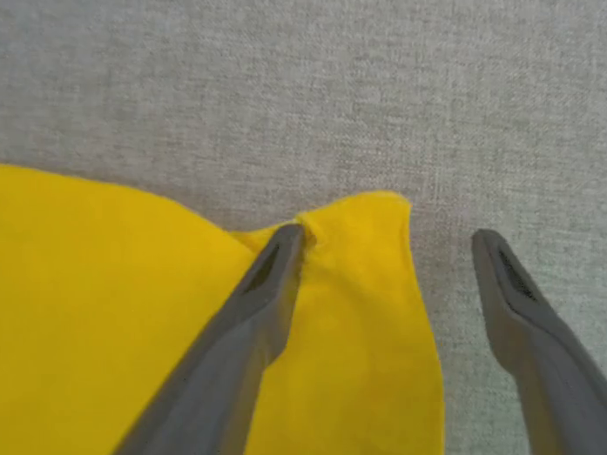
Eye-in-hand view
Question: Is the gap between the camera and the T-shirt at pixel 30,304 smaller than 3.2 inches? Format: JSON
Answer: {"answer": false}

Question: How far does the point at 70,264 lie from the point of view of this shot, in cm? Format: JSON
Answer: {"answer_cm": 11.9}

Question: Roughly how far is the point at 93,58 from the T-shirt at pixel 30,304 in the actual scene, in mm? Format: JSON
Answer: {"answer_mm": 67}

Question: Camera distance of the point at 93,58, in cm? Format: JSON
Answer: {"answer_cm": 12.3}

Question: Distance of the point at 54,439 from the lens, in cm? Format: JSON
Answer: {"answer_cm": 12.2}

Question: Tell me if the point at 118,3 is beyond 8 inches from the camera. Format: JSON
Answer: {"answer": false}

